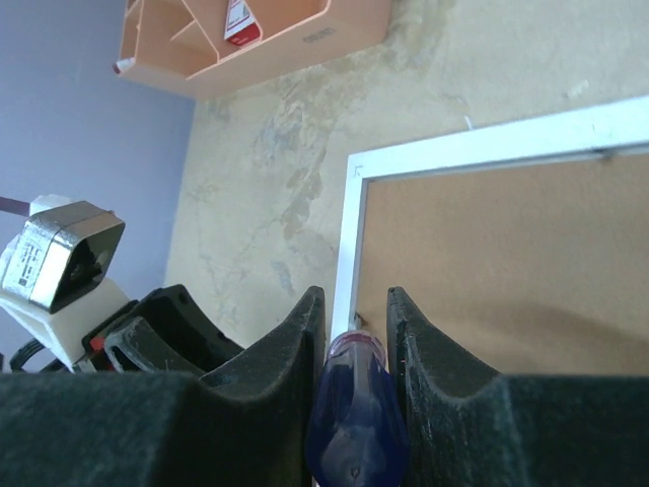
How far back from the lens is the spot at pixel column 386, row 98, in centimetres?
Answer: 25.3 centimetres.
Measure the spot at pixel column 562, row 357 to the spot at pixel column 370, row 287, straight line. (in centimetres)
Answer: 11.1 centimetres.
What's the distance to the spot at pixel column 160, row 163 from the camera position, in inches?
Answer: 22.4 inches.
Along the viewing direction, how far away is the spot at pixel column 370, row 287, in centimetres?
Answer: 24.0 centimetres.
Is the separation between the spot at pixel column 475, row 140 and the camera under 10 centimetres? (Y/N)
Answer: N.
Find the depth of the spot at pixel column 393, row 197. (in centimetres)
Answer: 22.7 centimetres.
